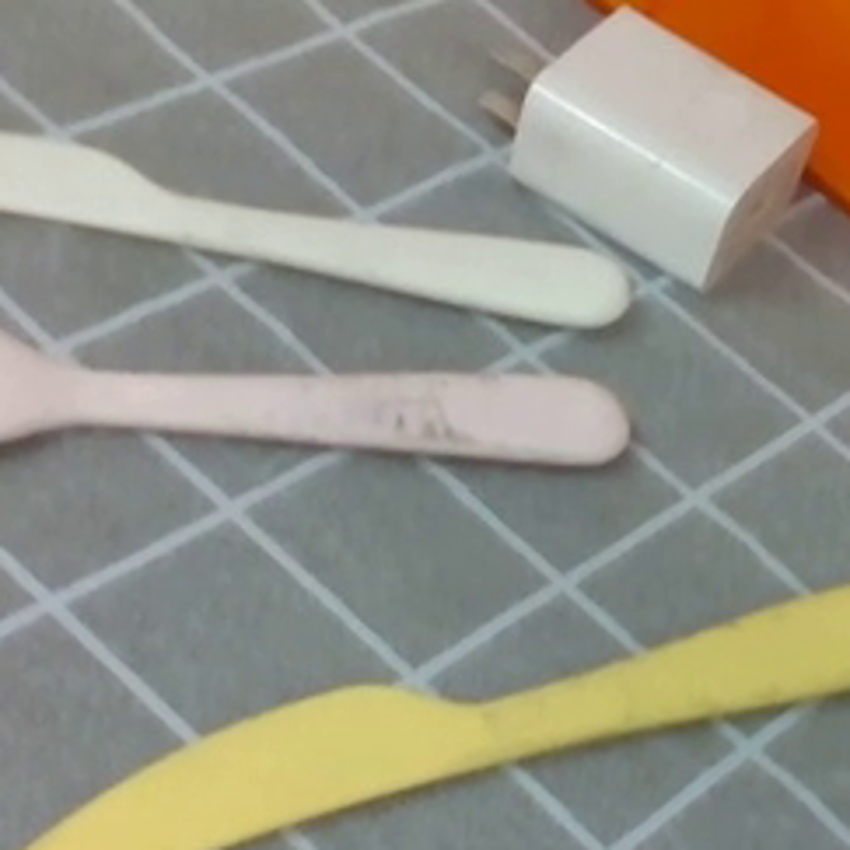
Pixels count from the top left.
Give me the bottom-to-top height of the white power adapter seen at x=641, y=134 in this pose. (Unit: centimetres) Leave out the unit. 3
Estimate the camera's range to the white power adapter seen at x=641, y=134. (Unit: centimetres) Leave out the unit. 46
